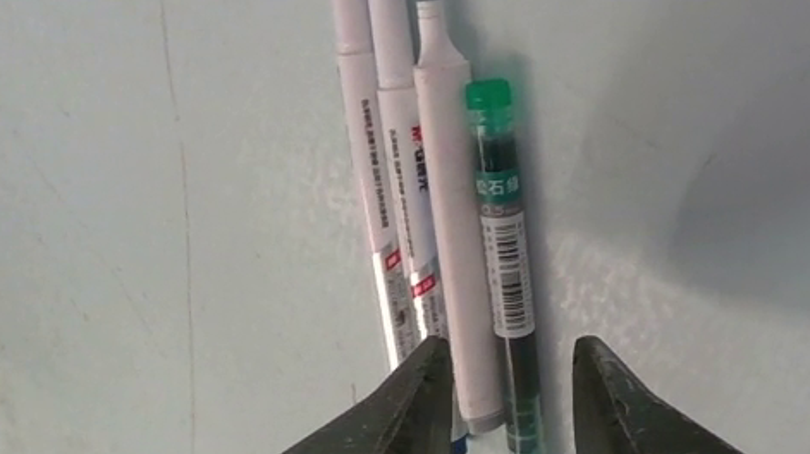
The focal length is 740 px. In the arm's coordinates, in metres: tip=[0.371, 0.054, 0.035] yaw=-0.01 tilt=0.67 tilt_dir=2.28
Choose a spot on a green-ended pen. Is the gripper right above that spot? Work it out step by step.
Green-ended pen: pixel (489, 92)
Where the gripper would land: (569, 296)
Error right in the picture ≈ -0.016 m
Error up in the picture ≈ 0.048 m
Picture right, in the arm's axes = (cos(yaw), sin(yaw)) = (cos(-0.01), sin(-0.01)) = (1.000, -0.010)
Picture up, in the arm's axes = (-sin(yaw), cos(yaw)) = (0.010, 1.000)
Move = error right × picture right + error up × picture up = -0.016 × (1.000, -0.010) + 0.048 × (0.010, 1.000) = (-0.016, 0.048) m
Goal = tip + move = (0.371, 0.054) + (-0.016, 0.048) = (0.355, 0.102) m
Distance to move = √((-0.016)² + 0.048²) = 0.051 m
Lined up (within 0.02 m)? 0.051 ≥ 0.02, so no
